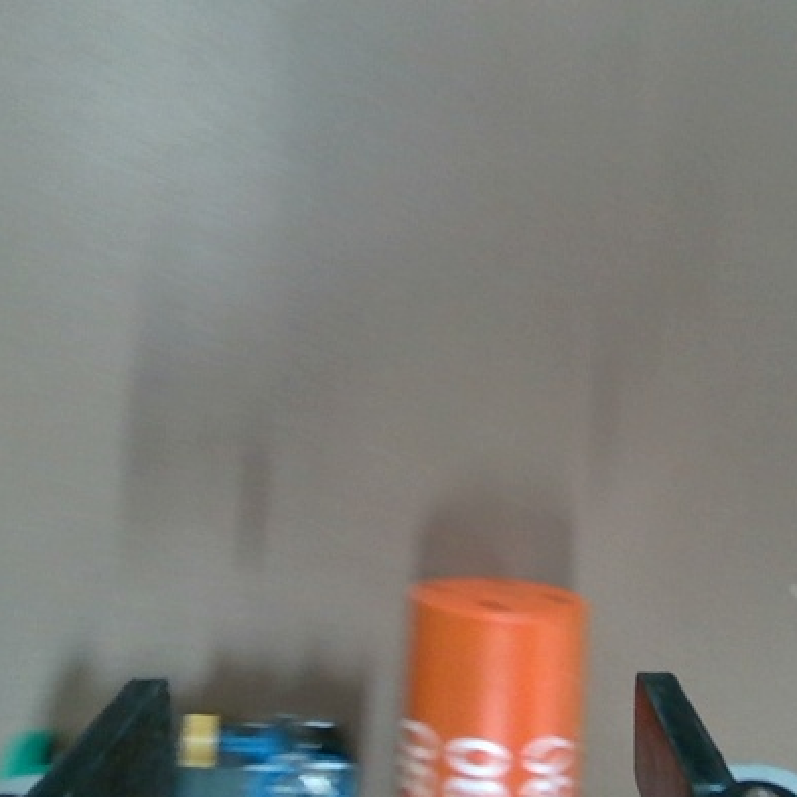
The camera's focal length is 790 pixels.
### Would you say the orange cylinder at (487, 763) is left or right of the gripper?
Right, no doubt.

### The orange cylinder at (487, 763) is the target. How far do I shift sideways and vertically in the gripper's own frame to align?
Shift 17 mm to the right and 25 mm down.

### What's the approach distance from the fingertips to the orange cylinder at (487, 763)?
17 mm in the pointing direction.

